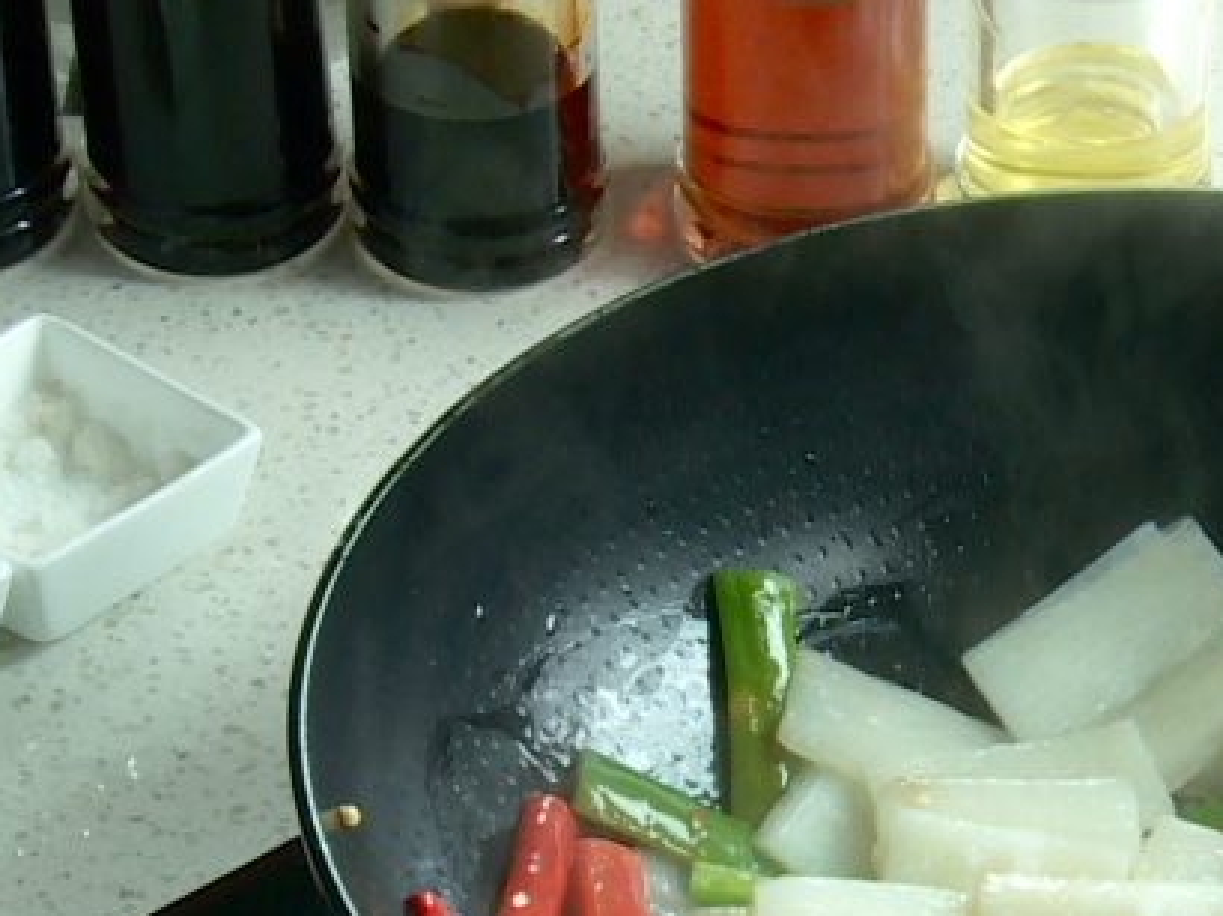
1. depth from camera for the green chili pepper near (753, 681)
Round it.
Around 75 cm.
